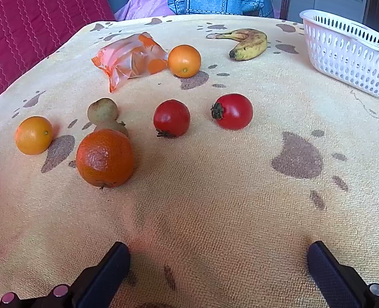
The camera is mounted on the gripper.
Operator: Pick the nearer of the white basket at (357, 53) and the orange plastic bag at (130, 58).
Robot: The white basket is in front.
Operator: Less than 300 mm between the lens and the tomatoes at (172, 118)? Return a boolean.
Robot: True
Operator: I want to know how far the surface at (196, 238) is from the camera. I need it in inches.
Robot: I'd estimate 4.5 in.
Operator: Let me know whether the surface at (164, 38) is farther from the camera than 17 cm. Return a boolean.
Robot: True
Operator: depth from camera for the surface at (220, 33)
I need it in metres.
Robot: About 0.330 m.
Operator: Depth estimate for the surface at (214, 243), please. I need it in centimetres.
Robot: That's 11.0 cm.
